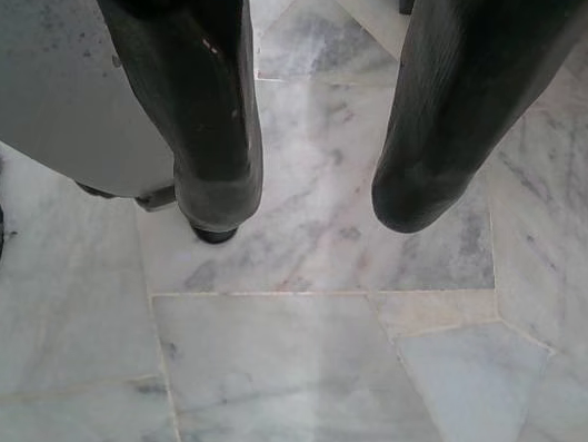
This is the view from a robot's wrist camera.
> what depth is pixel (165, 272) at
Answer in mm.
The camera is 586 millimeters from pixel (165, 272).
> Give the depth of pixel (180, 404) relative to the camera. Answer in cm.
Roughly 56.9 centimeters from the viewpoint.
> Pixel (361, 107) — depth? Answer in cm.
It's roughly 65.8 centimeters from the lens.
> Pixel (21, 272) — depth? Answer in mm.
Estimated at 559 millimeters.
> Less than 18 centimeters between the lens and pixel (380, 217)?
yes
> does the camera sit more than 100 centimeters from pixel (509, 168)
no
